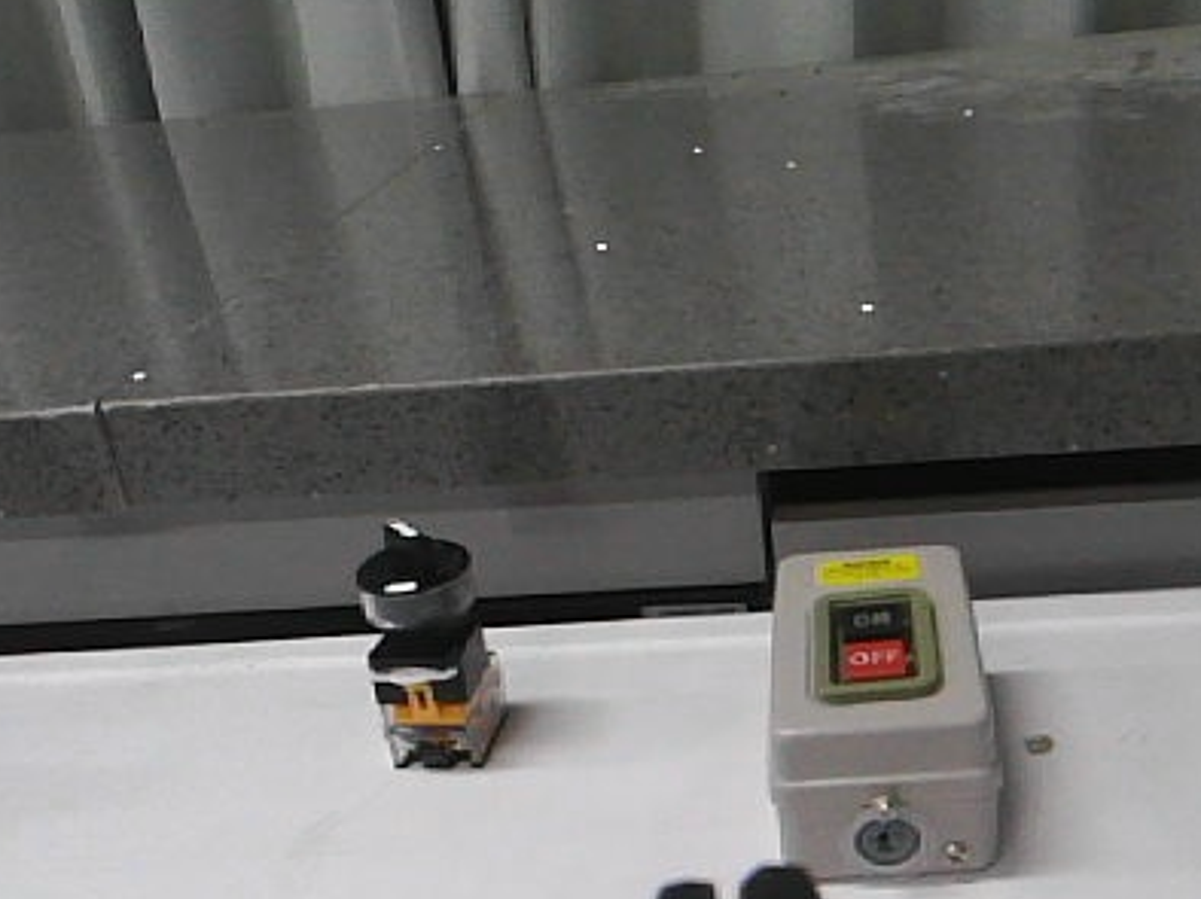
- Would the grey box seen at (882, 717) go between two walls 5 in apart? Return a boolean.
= true
